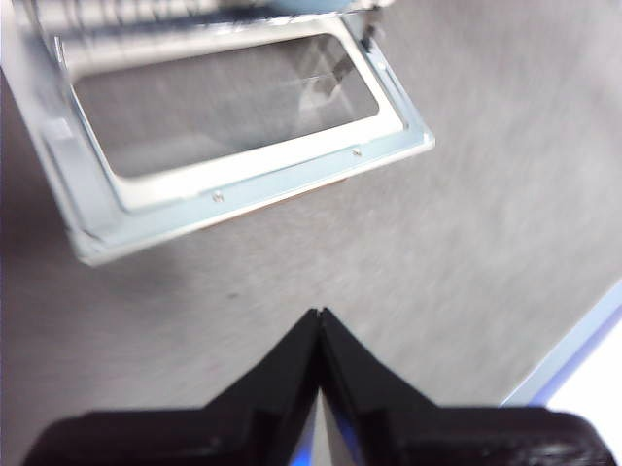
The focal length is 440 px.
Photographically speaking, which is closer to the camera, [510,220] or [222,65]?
[222,65]

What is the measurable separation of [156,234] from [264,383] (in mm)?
191

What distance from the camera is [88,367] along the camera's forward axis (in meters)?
0.26

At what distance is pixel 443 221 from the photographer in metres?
0.43

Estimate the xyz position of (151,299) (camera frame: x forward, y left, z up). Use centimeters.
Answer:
(28.7, 10.8, -4.3)

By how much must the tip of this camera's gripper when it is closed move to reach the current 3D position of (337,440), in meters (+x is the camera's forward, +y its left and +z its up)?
(-0.034, -0.004, -0.019)

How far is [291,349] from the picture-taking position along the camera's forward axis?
4.05 inches

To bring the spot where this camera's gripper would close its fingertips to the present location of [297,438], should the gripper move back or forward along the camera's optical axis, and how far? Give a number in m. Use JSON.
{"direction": "back", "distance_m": 0.043}

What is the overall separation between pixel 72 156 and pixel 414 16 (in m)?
0.42

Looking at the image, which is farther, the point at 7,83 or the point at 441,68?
the point at 441,68

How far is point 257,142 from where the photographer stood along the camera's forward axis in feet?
1.20

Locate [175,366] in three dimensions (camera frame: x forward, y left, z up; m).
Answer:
(0.278, 0.090, -0.084)

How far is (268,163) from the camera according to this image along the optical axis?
308 millimetres

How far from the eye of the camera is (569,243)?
498 mm

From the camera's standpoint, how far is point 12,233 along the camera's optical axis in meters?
0.27

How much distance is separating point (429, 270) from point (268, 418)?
34.6 cm

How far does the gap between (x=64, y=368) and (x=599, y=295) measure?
0.51 m

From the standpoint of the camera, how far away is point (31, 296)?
0.851 ft

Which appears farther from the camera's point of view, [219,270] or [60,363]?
[219,270]

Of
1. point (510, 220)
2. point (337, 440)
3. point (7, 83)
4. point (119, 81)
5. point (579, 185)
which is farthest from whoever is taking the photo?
point (579, 185)

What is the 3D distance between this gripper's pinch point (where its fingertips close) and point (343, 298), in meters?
0.22

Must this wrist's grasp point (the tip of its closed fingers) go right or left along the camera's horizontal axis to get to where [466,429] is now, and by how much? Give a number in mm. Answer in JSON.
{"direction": "right", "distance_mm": 18}

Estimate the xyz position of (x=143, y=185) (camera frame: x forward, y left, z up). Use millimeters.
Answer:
(266, 105, 29)

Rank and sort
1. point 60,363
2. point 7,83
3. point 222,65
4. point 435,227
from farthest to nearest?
point 435,227 → point 222,65 → point 7,83 → point 60,363

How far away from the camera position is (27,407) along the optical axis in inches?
9.40

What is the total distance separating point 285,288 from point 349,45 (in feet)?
0.75

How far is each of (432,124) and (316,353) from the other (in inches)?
15.98
